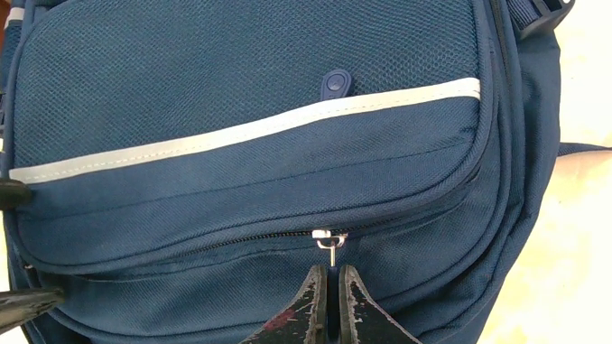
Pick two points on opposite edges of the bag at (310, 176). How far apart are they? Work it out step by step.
True span ≈ 26.0 cm
Edges: (6, 176), (549, 176)
Span in the image = 549 − 6 = 543 px
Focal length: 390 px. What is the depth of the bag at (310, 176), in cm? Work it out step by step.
Distance = focal length × true span ÷ span in the image = 390 × 26.0 ÷ 543 = 18.7 cm
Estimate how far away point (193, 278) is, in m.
0.174
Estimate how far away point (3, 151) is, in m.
0.193
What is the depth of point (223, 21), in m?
0.186
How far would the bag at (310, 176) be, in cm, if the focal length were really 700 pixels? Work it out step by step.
Distance = focal length × true span ÷ span in the image = 700 × 26.0 ÷ 543 = 33.5 cm
